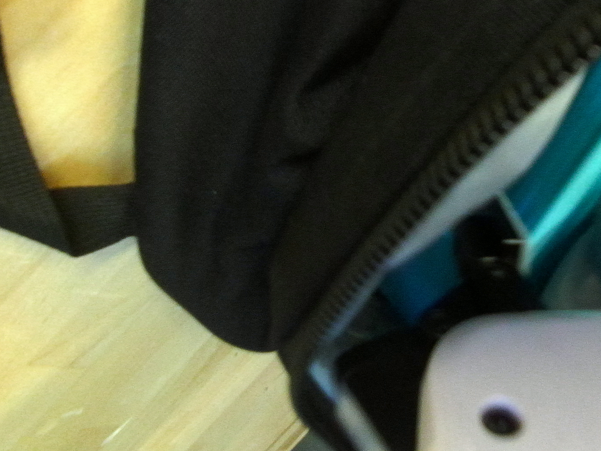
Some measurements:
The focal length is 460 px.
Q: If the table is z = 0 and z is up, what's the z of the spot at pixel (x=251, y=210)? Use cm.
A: It's 2.4 centimetres up.
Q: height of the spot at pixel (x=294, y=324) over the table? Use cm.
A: Its height is 7.8 centimetres.
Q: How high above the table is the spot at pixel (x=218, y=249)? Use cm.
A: It's 2.3 centimetres up.
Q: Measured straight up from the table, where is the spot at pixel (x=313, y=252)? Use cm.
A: Its height is 7.0 centimetres.
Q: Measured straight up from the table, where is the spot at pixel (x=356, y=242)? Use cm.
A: Its height is 8.1 centimetres.
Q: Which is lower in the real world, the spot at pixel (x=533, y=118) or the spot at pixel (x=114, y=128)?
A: It's the spot at pixel (x=114, y=128).
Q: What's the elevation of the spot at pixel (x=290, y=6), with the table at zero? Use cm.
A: It's 2.0 centimetres up.
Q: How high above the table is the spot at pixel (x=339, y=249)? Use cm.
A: Its height is 7.8 centimetres.
